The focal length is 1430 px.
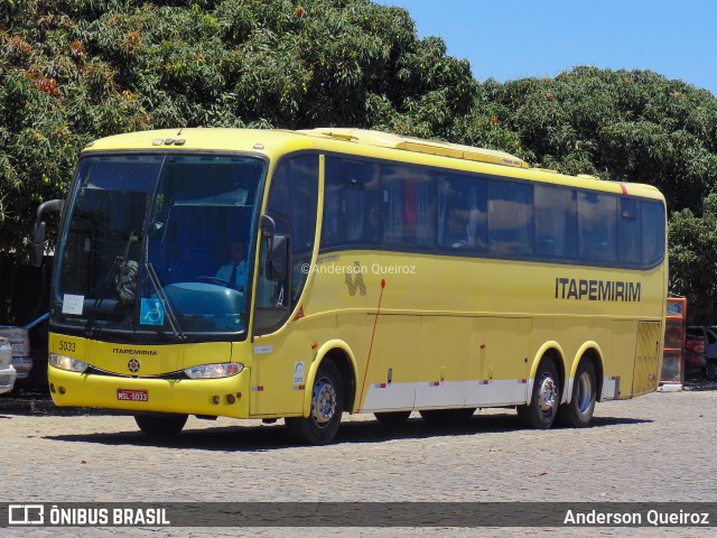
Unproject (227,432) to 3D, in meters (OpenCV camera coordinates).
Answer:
(-1.75, 2.19, 19.25)

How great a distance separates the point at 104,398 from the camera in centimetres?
1589

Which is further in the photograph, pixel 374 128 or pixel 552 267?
pixel 374 128

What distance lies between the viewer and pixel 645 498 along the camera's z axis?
12578 millimetres

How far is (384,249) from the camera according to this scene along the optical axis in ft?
59.6

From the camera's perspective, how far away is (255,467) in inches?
546

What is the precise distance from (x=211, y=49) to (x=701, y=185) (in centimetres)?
1847

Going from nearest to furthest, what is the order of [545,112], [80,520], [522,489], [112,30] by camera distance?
[80,520] < [522,489] < [112,30] < [545,112]

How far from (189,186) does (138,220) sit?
683 mm

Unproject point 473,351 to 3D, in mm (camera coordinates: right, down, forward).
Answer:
(1632, 1170, 20375)

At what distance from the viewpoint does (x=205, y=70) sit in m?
26.1

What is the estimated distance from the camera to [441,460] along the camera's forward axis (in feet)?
51.3

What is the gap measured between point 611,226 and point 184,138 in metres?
9.55

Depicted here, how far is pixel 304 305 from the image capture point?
54.2 ft

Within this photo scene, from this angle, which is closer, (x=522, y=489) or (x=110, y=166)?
(x=522, y=489)

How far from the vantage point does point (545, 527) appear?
34.8 feet

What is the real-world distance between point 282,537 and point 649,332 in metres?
16.5

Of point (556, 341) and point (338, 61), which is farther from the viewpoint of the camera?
point (338, 61)

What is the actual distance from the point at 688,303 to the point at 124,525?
32269 millimetres

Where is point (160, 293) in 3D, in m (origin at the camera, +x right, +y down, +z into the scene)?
(-2.16, 0.26, 15.64)

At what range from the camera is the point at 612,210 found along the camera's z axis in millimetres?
23750

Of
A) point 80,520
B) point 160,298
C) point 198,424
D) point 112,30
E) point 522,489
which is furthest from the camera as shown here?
point 112,30

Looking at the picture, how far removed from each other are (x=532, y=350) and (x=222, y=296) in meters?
7.53
